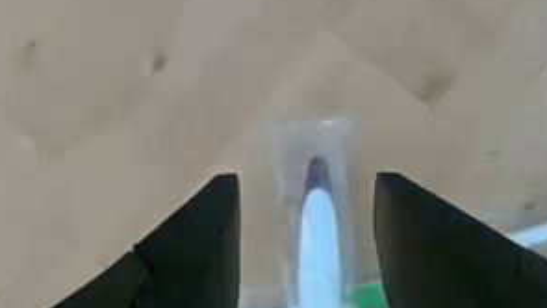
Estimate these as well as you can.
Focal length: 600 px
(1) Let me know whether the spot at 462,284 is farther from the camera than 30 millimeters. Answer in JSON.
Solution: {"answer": true}
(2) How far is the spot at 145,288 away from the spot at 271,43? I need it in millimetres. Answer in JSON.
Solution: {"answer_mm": 155}
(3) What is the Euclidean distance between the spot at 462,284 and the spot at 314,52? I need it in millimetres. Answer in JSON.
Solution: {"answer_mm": 146}
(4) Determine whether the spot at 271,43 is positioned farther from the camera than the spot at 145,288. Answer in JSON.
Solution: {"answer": true}
